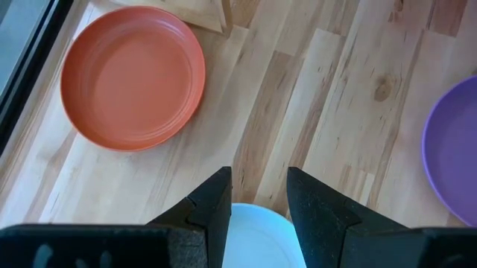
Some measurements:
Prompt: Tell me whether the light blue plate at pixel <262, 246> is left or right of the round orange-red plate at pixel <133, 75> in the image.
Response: right

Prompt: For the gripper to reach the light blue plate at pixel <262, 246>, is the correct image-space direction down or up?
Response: down

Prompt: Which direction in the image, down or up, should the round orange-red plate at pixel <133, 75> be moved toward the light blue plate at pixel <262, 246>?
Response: down

